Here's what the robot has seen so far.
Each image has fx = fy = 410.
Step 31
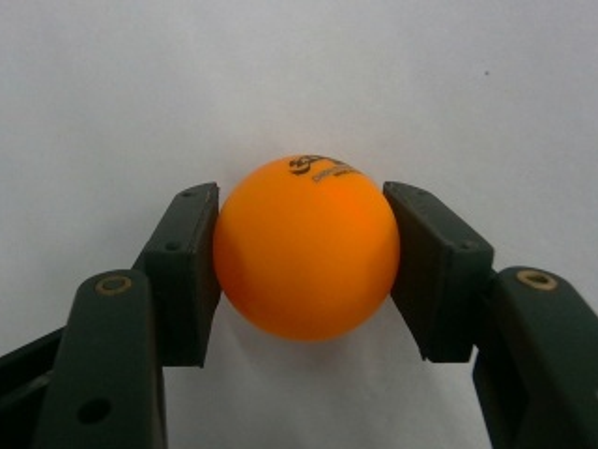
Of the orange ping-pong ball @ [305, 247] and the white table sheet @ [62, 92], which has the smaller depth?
the orange ping-pong ball
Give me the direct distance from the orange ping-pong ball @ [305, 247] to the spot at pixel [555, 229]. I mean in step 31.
approx. 3.0 inches
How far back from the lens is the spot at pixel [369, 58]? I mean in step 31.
approx. 4.4 inches
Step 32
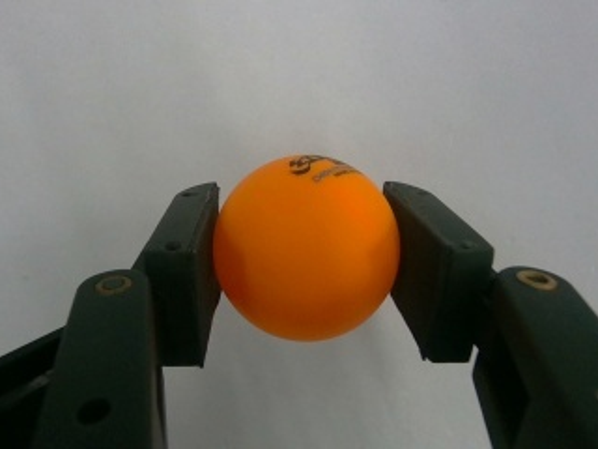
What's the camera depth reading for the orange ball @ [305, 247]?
approx. 3.3 inches
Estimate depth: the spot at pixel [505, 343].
approx. 2.8 inches
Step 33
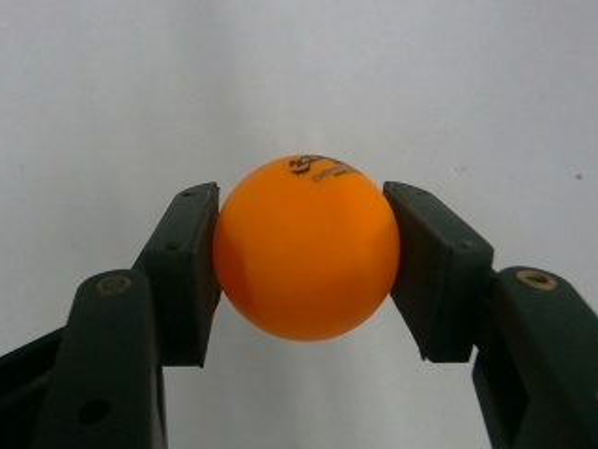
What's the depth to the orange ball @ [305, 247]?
approx. 3.3 inches
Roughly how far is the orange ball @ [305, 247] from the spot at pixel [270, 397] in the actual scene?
approx. 4.5 inches
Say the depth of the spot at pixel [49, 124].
approx. 6.6 inches
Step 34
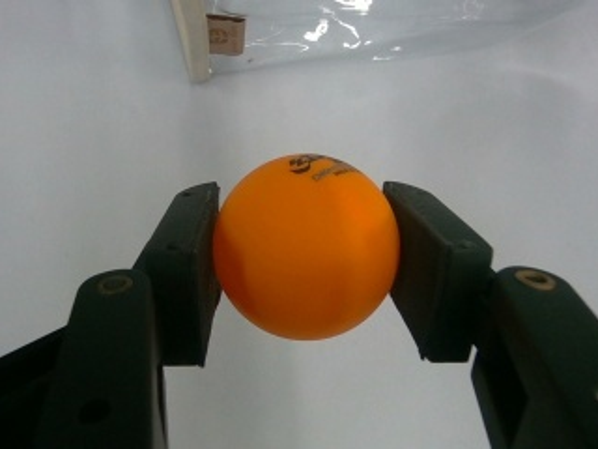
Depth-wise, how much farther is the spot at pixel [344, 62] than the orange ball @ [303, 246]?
approx. 6.1 inches
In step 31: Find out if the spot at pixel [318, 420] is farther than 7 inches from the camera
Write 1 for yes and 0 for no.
0
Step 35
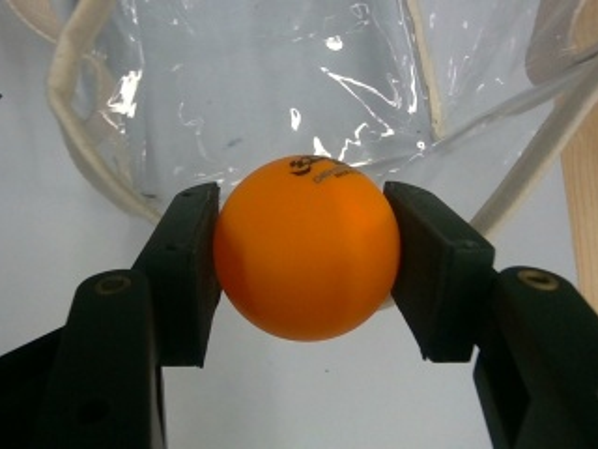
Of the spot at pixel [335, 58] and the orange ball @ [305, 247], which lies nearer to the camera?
the orange ball @ [305, 247]
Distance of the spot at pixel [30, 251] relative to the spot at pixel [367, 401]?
approx. 11.5 inches
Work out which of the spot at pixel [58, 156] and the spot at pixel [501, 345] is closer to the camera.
the spot at pixel [501, 345]
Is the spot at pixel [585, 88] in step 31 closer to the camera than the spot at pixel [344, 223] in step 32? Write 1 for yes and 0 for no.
0
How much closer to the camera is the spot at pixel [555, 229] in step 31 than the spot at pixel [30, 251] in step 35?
7.6 inches
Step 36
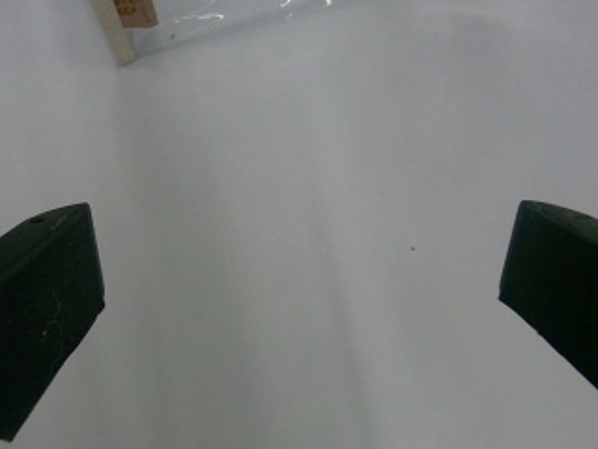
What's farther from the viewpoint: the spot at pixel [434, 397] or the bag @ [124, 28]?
the spot at pixel [434, 397]
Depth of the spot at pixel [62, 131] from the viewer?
approx. 8.9 inches
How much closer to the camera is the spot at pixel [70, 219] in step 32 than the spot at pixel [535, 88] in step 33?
1.0 inches
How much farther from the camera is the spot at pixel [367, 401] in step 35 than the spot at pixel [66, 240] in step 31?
8.6 inches
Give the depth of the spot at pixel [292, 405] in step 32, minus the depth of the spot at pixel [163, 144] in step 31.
1.5 inches
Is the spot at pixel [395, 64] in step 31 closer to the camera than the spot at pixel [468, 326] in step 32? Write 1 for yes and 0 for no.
0
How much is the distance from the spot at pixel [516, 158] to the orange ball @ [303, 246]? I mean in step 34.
approx. 8.2 inches
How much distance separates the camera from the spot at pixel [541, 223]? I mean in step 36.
approx. 3.3 inches
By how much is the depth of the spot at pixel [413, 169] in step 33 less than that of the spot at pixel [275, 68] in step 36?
2.5 inches
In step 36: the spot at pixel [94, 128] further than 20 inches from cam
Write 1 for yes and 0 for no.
0
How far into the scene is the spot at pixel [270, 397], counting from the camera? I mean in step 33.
approx. 6.9 inches
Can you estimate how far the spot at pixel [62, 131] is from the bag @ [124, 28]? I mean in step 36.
approx. 2.9 inches
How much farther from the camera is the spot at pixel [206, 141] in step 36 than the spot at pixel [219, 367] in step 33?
2.2 inches
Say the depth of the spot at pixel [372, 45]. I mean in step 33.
approx. 6.5 inches
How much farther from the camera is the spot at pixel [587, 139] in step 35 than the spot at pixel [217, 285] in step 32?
9.3 inches
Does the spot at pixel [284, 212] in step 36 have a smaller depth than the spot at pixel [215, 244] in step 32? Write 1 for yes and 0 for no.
0
